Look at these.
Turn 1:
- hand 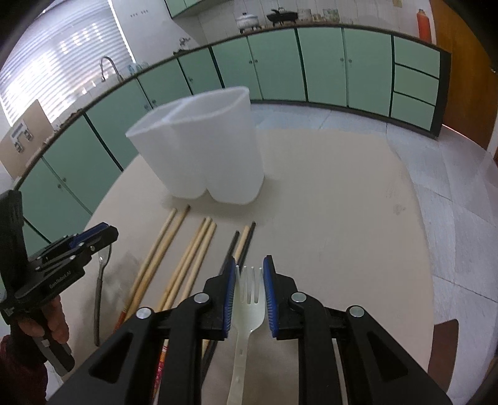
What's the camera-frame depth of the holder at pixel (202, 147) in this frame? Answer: Along the camera's viewing axis, the holder at pixel (202, 147) is 162 mm out.
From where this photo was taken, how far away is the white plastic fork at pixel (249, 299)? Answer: The white plastic fork at pixel (249, 299) lies at roughly 115 mm from the camera.
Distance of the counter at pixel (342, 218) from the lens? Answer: The distance from the camera to the counter at pixel (342, 218) is 185 mm.
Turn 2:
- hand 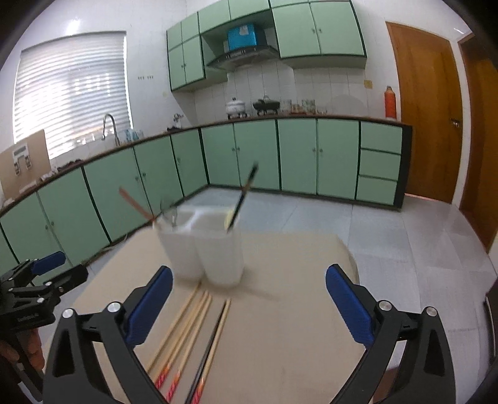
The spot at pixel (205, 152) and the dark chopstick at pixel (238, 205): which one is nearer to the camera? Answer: For the spot at pixel (205, 152) versus the dark chopstick at pixel (238, 205), closer to the camera is the dark chopstick at pixel (238, 205).
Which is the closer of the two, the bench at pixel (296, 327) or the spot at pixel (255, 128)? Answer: Of the bench at pixel (296, 327) and the spot at pixel (255, 128), the one in front from the camera's view is the bench at pixel (296, 327).
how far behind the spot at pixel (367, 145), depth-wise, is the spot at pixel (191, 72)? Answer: Subtracting the depth of the spot at pixel (367, 145) from that of the spot at pixel (191, 72) gives 521 mm.
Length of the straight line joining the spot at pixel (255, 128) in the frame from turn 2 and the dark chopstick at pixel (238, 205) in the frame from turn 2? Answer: The vector from the spot at pixel (255, 128) in the frame from turn 2 to the dark chopstick at pixel (238, 205) in the frame from turn 2 has a length of 1635 mm.
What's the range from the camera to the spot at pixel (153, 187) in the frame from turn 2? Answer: The estimated depth of the spot at pixel (153, 187) in the frame from turn 2 from the camera is 1595 mm.
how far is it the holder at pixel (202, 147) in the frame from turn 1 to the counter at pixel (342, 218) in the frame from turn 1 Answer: Going straight from the holder at pixel (202, 147) in the frame from turn 1 to the counter at pixel (342, 218) in the frame from turn 1 covers 156 mm.
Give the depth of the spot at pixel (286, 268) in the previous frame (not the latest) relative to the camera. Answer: From the lens, the spot at pixel (286, 268) in the previous frame (not the latest) is about 169 mm away.
